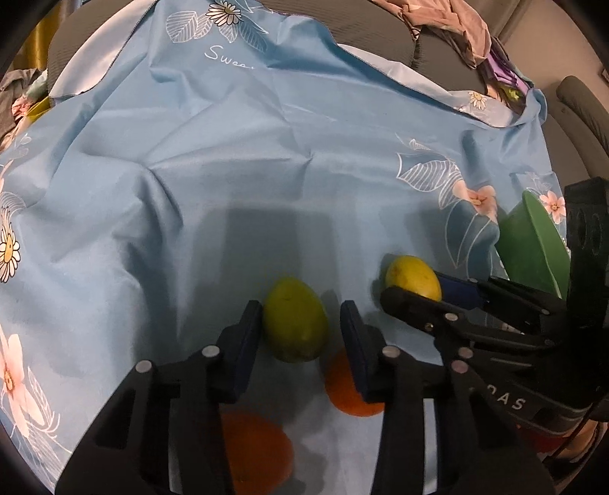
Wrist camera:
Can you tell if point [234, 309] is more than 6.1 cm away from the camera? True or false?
True
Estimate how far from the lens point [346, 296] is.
Around 14.6 cm.
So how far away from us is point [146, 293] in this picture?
Depth: 9.0 cm.
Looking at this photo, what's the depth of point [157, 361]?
Point [157, 361] sits about 8.3 cm away.
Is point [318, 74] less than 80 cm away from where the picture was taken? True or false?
True
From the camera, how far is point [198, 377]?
Depth: 6.1 cm.
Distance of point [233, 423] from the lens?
Maybe 7.4 cm.
